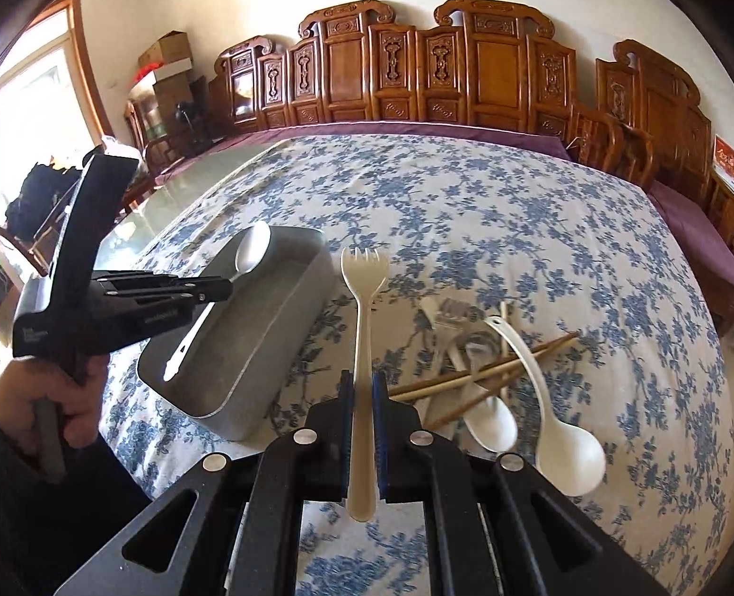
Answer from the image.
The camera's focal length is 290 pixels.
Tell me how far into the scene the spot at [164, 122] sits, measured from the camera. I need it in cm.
~128.3 cm
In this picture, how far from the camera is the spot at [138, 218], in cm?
~60.1 cm
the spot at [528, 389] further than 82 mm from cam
yes
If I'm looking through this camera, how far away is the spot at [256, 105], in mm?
~1384 mm
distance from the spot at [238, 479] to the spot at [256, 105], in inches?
~75.0 in
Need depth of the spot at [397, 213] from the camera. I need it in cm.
~38.7 cm
